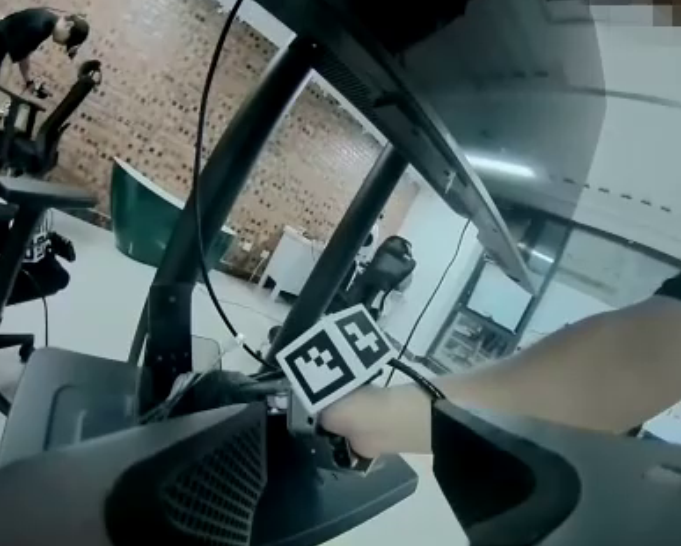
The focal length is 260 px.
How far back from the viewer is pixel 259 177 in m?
2.85

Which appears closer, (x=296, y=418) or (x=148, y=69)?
(x=296, y=418)

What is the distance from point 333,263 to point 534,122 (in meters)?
0.39

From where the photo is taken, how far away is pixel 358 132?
328.4 centimetres

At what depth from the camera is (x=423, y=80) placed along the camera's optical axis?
0.651ft

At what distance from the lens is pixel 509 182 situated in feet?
1.10

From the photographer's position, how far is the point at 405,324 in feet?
12.33

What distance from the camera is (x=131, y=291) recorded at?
1.54 metres

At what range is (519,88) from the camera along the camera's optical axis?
0.895 ft

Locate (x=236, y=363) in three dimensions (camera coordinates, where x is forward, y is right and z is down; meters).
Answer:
(1.490, -0.623, 0.540)

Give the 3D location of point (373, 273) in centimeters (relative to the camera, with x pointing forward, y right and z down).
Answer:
(223.4, 28.3, 0.7)

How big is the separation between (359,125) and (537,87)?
133.85 inches

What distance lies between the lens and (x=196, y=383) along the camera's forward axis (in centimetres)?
22.1

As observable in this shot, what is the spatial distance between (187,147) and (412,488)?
9.861ft

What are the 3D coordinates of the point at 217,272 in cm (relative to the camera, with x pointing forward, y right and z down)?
(289.8, -140.8, -1.3)

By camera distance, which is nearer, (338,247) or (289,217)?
(338,247)

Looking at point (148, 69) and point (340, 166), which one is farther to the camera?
point (340, 166)

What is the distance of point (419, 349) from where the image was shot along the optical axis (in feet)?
11.69

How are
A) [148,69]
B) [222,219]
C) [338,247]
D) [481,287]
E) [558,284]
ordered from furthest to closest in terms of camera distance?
[481,287] > [558,284] > [148,69] > [338,247] > [222,219]

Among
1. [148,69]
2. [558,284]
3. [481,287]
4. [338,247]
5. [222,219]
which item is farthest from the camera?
[481,287]

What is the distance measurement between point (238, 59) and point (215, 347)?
3121 millimetres

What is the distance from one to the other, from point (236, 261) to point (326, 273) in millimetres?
2934

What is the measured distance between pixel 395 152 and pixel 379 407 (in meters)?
0.36
